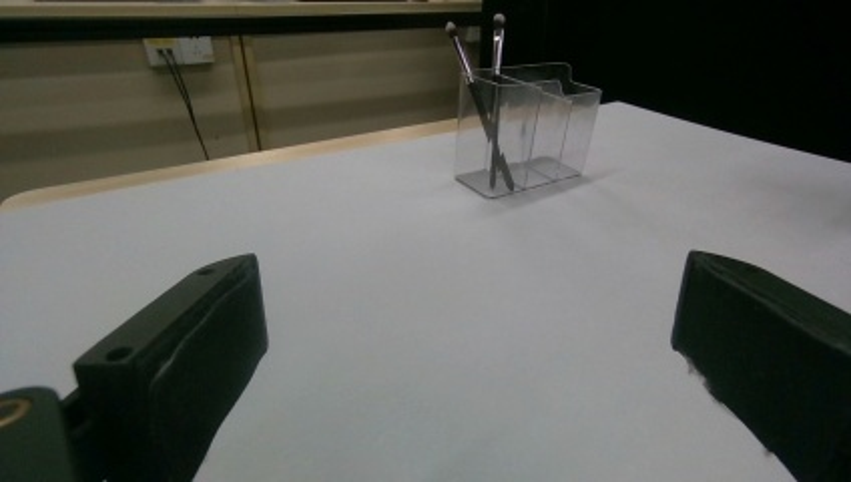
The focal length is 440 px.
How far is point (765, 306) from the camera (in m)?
0.072
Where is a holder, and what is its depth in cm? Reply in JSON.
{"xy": [522, 125], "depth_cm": 36.7}
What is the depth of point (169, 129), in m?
1.322
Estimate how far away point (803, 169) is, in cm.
47.9
